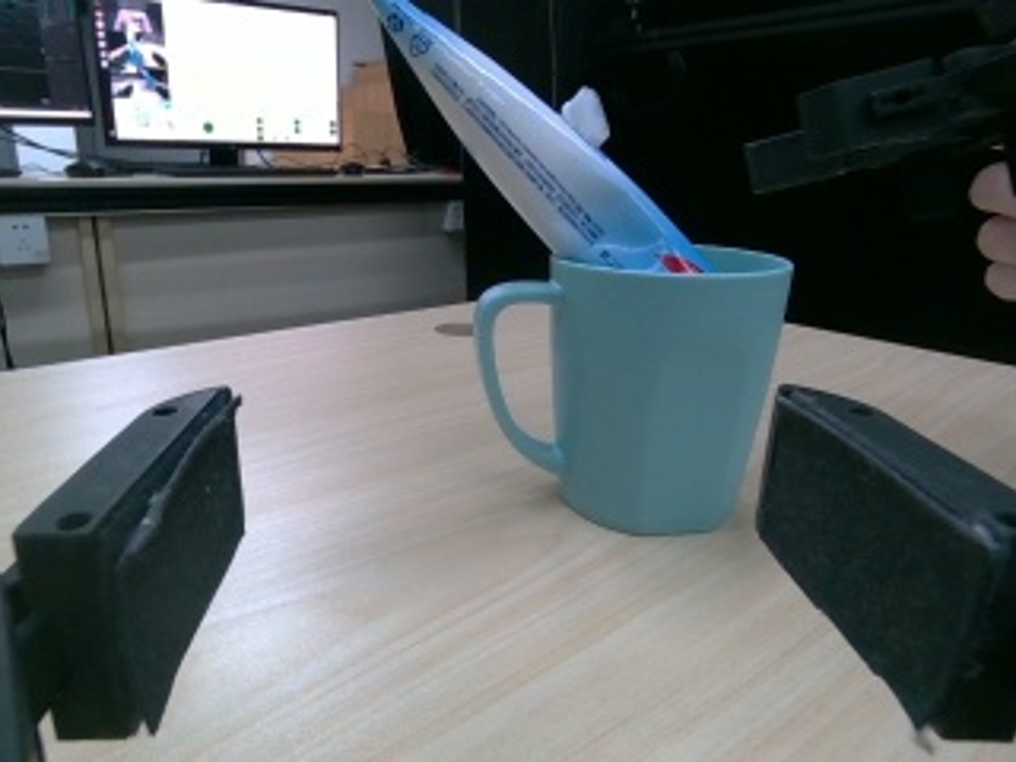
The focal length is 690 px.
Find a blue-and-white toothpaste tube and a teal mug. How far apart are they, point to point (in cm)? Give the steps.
Blue-and-white toothpaste tube: at (588, 211), depth ≈ 26.1 cm
Teal mug: at (661, 338), depth ≈ 23.6 cm
Offset in the image plane ≈ 5.3 cm
Depth offset = 26.1 - 23.6 = 2.5 cm
Total distance = √(offset in the image plane² + depth offset²) = √(5.3² + 2.5²) = 5.9 cm
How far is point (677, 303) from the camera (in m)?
0.23
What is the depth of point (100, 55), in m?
1.53
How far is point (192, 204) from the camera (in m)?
1.16
